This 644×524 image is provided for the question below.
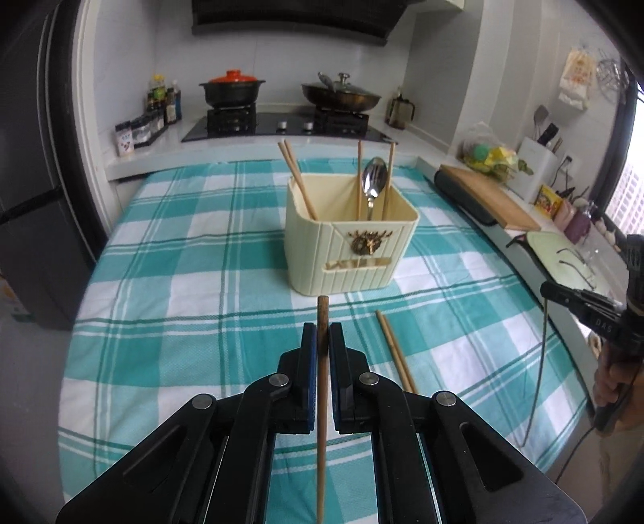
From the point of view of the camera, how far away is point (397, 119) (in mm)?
1042

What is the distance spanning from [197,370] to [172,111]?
1.06 metres

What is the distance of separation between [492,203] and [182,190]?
0.76 m

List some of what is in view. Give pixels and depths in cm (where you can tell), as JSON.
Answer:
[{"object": "orange lid", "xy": [233, 77], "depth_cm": 63.6}, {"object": "knife block", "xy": [537, 155]}, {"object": "ribbed holder", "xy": [322, 258], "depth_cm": 29.0}, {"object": "tablecloth", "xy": [193, 258], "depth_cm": 35.8}, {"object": "gold deer badge", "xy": [367, 242], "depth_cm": 28.4}, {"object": "lidded wok", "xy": [341, 96], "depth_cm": 70.6}]

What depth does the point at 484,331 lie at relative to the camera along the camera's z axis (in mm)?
325

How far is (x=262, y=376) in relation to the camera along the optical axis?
250 millimetres

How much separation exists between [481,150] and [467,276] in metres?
0.63

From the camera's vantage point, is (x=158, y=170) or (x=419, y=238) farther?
(x=158, y=170)

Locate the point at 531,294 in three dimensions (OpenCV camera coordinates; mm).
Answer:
(466, 61, 399)

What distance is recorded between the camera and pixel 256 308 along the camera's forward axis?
1.026ft

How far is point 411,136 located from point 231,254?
3.323ft

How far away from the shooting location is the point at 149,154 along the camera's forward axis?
0.54 meters

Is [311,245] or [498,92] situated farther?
[498,92]

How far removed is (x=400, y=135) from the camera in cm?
94.5

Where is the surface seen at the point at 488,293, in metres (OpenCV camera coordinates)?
(0.315, 0.049, 0.388)

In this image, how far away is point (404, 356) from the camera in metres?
0.29

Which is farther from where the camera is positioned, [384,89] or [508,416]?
[384,89]

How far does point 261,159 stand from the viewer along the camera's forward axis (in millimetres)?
640
